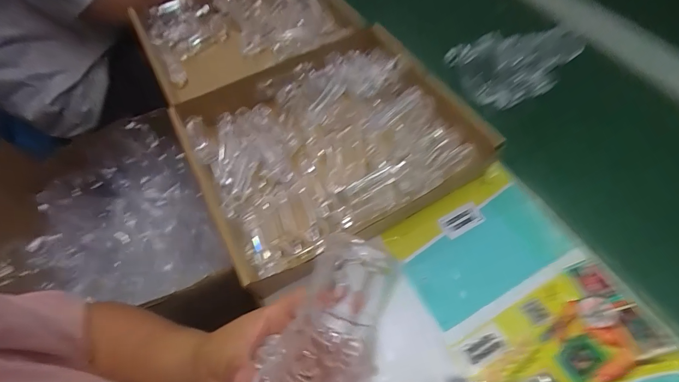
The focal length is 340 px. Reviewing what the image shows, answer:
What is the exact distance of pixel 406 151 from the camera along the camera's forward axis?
0.40m

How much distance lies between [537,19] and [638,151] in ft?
1.93

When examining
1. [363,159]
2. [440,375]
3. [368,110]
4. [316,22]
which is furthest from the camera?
[316,22]

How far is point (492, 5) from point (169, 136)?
0.85 metres

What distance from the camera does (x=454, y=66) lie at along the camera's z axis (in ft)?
1.66

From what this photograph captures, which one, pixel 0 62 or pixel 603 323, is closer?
pixel 603 323

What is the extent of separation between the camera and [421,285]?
35.8 cm

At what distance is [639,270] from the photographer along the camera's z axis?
532mm

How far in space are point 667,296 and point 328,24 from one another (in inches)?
26.78

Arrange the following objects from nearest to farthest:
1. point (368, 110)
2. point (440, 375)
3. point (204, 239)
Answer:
1. point (440, 375)
2. point (368, 110)
3. point (204, 239)

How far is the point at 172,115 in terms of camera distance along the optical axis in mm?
431

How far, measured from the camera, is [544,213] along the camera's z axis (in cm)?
39.8

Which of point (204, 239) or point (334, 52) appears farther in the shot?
point (204, 239)

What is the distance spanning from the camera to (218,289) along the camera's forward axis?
452 millimetres

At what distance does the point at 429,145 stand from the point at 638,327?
0.27 m

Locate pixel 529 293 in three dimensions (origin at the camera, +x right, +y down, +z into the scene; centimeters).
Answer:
(19.8, 10.7, 35.0)

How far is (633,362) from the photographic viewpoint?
314mm

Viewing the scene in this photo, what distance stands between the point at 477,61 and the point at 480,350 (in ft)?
1.28

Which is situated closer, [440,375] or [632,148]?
[440,375]

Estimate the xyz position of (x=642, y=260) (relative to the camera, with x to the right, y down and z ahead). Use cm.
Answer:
(47.8, 11.0, 53.0)

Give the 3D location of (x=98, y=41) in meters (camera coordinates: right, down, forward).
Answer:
(-0.502, -0.311, 0.699)

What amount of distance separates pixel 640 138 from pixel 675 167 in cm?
6.3

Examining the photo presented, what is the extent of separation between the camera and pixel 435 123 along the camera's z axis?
1.408 feet
